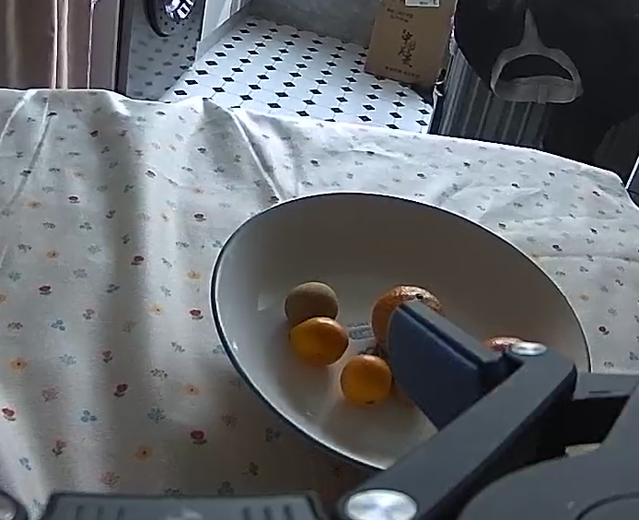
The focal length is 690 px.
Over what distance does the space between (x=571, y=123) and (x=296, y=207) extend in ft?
3.35

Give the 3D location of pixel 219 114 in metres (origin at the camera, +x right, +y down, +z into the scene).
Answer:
(-0.080, -0.116, 0.538)

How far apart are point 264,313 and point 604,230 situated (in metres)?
0.32

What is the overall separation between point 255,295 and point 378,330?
68 mm

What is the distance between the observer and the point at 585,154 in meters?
1.29

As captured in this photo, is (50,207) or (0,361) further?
(50,207)

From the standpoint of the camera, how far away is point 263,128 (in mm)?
541

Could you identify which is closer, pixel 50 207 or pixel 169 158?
pixel 50 207

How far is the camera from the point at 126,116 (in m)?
0.49

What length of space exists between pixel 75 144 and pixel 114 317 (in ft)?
0.59

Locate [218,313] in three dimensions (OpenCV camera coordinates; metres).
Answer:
(-0.047, 0.025, 0.319)

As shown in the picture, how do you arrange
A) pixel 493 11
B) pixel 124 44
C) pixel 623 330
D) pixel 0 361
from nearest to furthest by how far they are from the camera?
pixel 0 361, pixel 623 330, pixel 493 11, pixel 124 44

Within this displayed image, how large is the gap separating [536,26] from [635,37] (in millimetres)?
198

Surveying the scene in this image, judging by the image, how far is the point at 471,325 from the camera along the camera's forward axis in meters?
0.40

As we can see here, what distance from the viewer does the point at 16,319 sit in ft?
1.07

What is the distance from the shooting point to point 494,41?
4.039 feet

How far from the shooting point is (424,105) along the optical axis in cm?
242.5

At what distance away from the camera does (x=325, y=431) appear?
0.32m

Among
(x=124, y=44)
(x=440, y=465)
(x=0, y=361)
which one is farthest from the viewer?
(x=124, y=44)

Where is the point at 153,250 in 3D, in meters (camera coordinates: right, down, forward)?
(-0.095, -0.005, 0.386)

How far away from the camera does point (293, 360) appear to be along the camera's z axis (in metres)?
0.35

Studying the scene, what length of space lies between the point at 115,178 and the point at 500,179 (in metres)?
0.32

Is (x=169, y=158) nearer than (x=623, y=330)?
No
